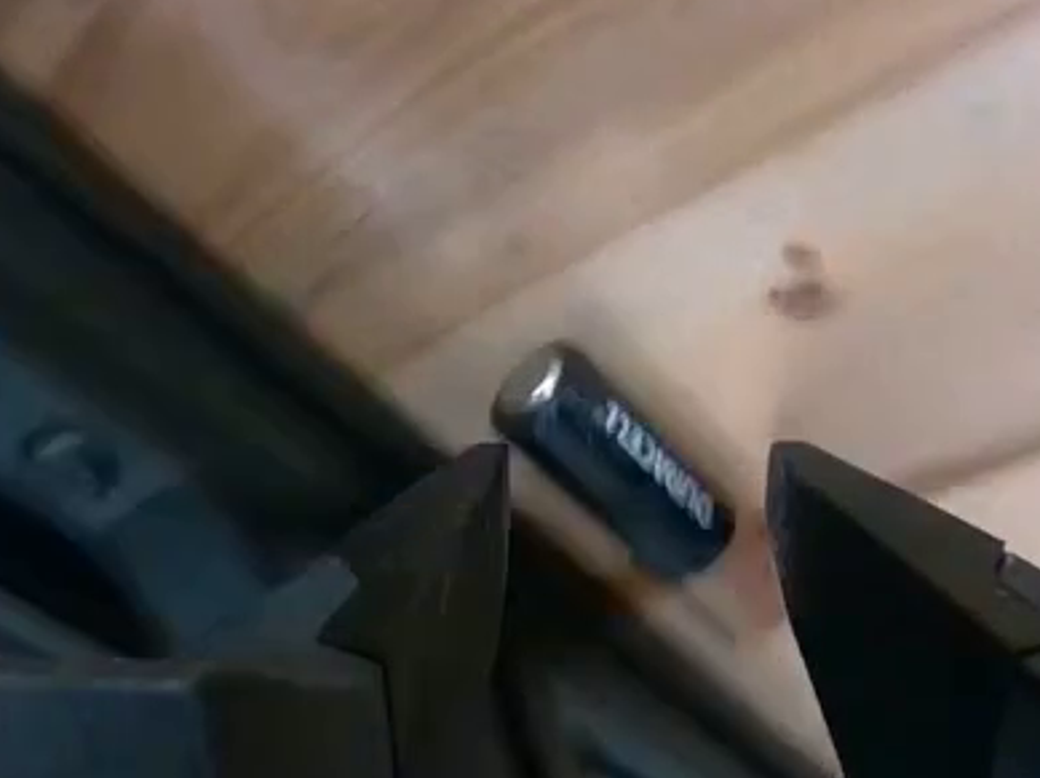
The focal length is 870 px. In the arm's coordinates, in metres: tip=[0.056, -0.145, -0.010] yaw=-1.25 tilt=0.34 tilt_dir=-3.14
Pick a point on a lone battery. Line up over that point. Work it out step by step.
Lone battery: pixel (613, 461)
Going straight down, the gripper lands at: (651, 467)
Error right in the image ≈ -0.005 m
Error up in the image ≈ 0.002 m
Image right, in the arm's axes = (cos(yaw), sin(yaw)) = (cos(-1.25), sin(-1.25)) = (0.315, -0.949)
Image up, in the arm's axes = (-sin(yaw), cos(yaw)) = (0.949, 0.315)
Move = error right × image right + error up × image up = -0.005 × (0.315, -0.949) + 0.002 × (0.949, 0.315) = (0.000, 0.005) m
New position = tip + move = (0.056, -0.145) + (0.000, 0.005) = (0.056, -0.140) m
Length of the move = √(0.000² + 0.005²) = 0.005 m
Already lined up (within 0.02 m)? 0.005 < 0.02, so yes
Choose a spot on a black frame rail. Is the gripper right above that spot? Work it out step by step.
Black frame rail: pixel (4, 354)
Going straight down, the gripper lands at: (651, 467)
Error right in the image ≈ -0.071 m
Error up in the image ≈ 0.024 m
Image right, in the arm's axes = (cos(yaw), sin(yaw)) = (cos(-1.25), sin(-1.25)) = (0.315, -0.949)
Image up, in the arm's axes = (-sin(yaw), cos(yaw)) = (0.949, 0.315)
Move = error right × image right + error up × image up = -0.071 × (0.315, -0.949) + 0.024 × (0.949, 0.315) = (0.000, 0.075) m
New position = tip + move = (0.056, -0.145) + (0.000, 0.075) = (0.056, -0.070) m
Length of the move = √(0.000² + 0.075²) = 0.075 m
Lined up (within 0.02 m)? 0.075 ≥ 0.02, so no
